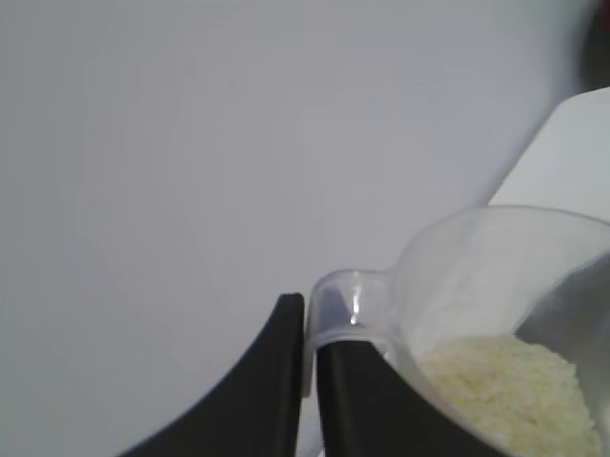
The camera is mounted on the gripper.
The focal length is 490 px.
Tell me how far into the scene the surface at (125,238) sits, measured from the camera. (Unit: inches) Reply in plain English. The surface at (125,238) sits about 14.7 in away.
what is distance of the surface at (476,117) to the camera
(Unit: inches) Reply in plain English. That's 24.7 in.
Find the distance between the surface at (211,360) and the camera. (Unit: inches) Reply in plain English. The camera is 16.2 in from the surface at (211,360).
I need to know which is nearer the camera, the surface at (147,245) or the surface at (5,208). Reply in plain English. Pretty sure it's the surface at (5,208).
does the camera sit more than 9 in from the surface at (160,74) yes
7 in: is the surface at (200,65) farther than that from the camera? yes
